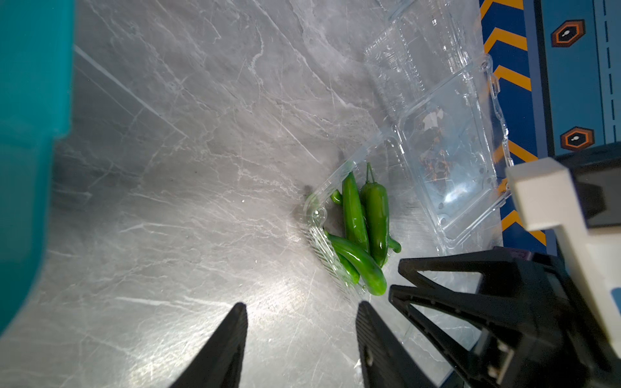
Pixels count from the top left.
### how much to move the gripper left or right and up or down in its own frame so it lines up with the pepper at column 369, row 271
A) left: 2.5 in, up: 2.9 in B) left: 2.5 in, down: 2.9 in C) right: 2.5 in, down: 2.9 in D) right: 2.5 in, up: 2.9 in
C

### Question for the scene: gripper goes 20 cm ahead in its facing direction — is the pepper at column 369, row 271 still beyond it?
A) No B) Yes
A

